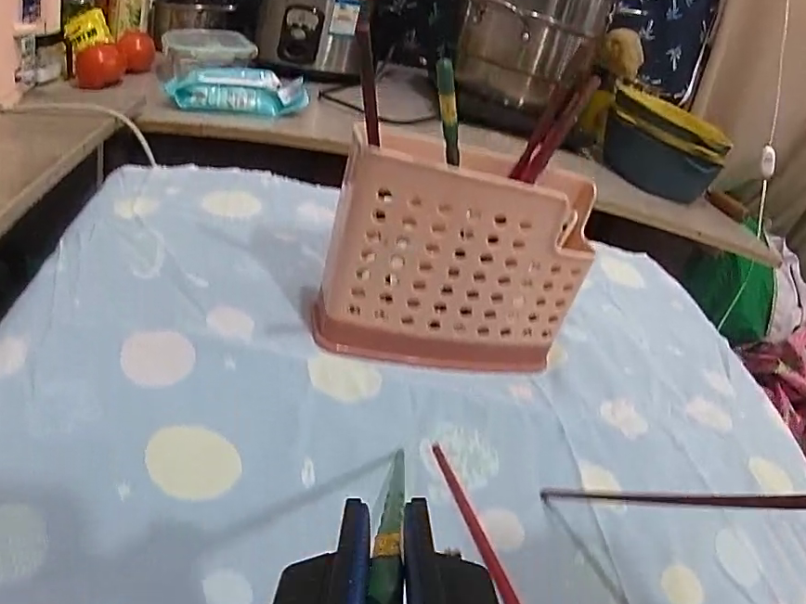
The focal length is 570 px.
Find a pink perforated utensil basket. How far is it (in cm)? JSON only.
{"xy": [464, 267], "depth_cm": 36.8}
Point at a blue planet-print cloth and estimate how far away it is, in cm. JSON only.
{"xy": [154, 439], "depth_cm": 30.2}
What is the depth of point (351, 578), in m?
0.09
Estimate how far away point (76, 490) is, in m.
0.26
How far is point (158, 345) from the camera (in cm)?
35.5
